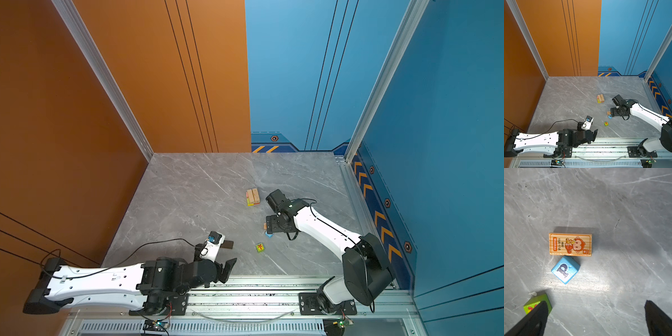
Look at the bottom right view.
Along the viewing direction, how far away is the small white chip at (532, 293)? 0.191 m
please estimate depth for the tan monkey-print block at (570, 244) 0.152 m
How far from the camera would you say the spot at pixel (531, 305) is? 0.172 m
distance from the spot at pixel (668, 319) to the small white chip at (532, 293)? 0.189 m
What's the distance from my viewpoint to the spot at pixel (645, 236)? 0.153 m
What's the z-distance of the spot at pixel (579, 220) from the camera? 0.158 m
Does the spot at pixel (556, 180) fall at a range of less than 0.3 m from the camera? yes
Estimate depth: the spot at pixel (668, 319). 0.069 m
